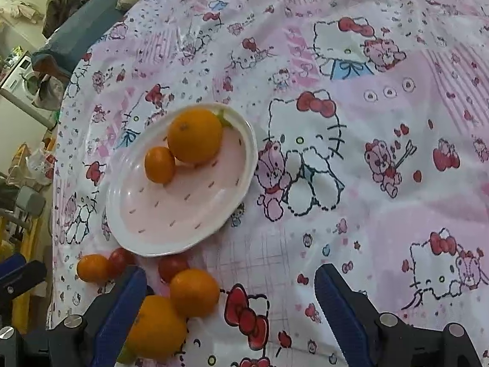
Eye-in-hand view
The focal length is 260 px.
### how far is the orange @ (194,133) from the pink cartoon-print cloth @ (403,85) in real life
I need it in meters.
Estimated: 0.225 m.

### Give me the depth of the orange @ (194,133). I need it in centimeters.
The depth is 26.3 cm.

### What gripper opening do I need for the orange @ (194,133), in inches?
2.3 in, roughly.

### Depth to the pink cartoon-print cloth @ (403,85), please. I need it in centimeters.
Estimated at 20.1 cm.

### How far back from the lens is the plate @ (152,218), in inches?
11.6 in.

